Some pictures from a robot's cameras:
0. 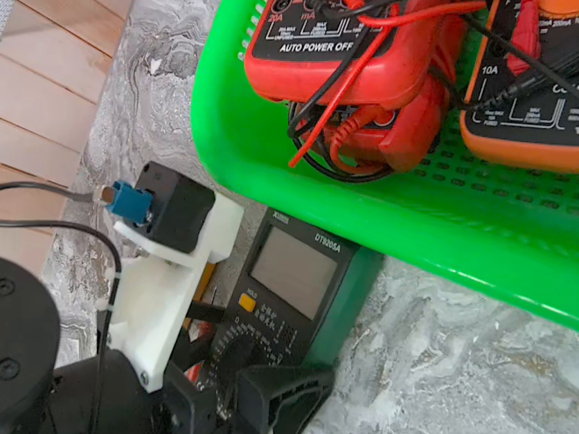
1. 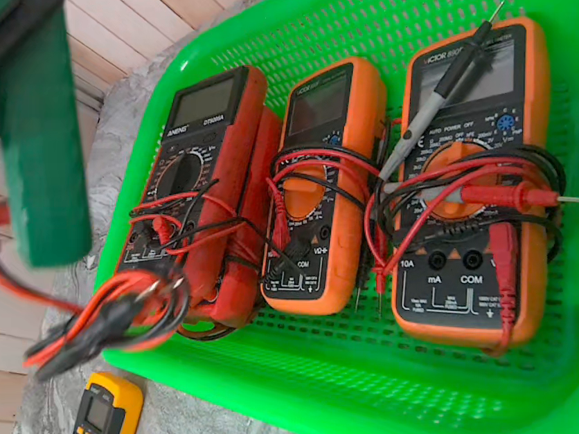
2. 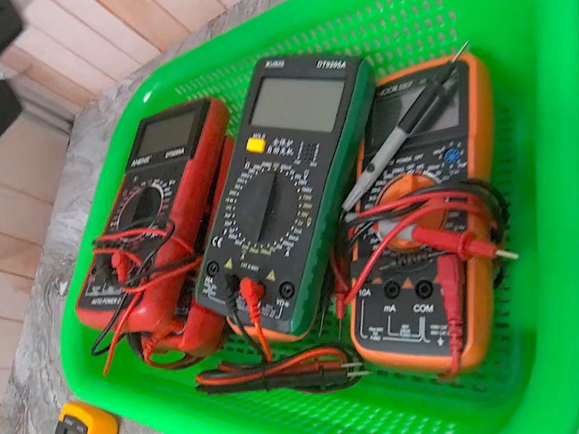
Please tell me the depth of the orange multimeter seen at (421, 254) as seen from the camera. ~0.254 m
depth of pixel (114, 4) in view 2 ~0.623 m
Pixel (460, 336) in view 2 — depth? ~0.233 m
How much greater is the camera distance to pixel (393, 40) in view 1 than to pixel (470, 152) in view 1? ~0.069 m
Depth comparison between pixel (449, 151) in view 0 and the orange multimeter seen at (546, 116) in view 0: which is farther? pixel (449, 151) in view 0
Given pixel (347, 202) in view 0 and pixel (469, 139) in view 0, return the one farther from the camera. pixel (469, 139) in view 0
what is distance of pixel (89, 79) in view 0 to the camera ~0.636 m
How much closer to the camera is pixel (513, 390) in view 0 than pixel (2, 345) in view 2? 0.497 m
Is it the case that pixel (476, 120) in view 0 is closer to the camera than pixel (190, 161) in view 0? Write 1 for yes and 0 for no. 1
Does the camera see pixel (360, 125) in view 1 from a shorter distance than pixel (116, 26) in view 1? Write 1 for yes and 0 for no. 1
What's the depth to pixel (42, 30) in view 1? ~0.167 m
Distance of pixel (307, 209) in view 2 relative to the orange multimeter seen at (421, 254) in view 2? ~0.072 m
